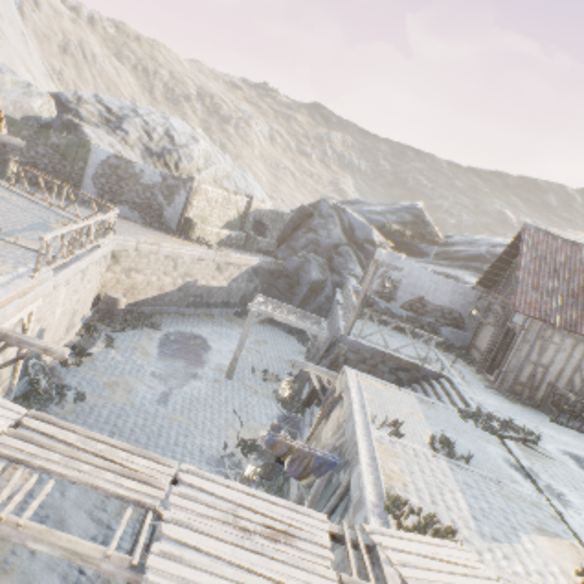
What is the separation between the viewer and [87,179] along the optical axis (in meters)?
31.3

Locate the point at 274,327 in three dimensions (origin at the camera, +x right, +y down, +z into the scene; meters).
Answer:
(-1.17, 2.23, 34.63)

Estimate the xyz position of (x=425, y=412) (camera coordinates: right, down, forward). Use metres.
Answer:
(3.45, 3.25, 15.79)

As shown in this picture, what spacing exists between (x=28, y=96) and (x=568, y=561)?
115 feet

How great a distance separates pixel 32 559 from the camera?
9.42 metres

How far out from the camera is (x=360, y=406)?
13902 millimetres

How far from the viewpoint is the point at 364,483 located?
9.56 meters

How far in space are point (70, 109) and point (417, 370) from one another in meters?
28.8

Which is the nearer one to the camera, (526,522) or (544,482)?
(526,522)

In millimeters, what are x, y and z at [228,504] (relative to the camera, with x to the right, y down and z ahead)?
(-800, 2639, 7003)

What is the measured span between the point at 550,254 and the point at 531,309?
3.06m

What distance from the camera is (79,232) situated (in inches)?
693

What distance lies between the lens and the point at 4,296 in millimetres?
11589

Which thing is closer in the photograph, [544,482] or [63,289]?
[544,482]

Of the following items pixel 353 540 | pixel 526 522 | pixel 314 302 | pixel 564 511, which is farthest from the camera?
pixel 314 302

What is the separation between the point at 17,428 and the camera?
6780mm

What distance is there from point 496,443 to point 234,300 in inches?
809

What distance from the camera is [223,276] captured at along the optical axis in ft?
104

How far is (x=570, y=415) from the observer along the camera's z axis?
20.3 metres

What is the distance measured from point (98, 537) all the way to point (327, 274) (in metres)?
26.6

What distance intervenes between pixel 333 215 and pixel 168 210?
1181 cm

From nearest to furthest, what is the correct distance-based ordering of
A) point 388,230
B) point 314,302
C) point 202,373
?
point 202,373 → point 314,302 → point 388,230
